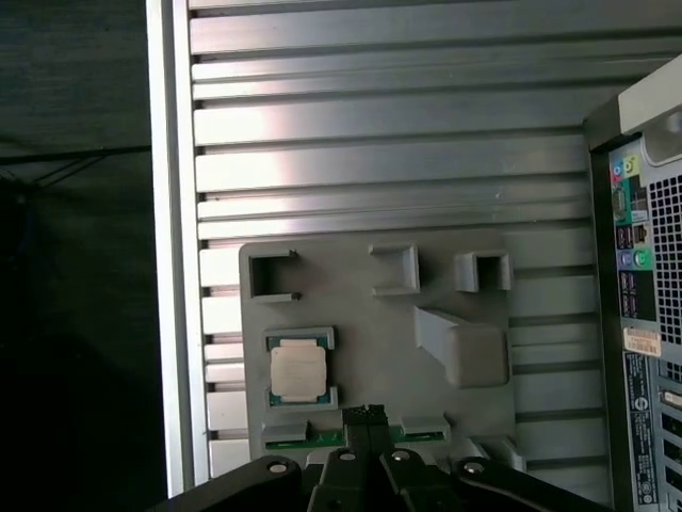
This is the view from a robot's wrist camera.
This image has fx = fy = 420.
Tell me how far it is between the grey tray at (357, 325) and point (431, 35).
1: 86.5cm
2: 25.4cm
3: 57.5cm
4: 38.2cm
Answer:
2
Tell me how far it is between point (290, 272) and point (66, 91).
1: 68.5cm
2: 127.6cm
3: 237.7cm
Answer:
2
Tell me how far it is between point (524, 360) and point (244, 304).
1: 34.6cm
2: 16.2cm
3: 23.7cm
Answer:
3
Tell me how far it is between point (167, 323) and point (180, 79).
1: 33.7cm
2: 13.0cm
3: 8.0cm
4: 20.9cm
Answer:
4
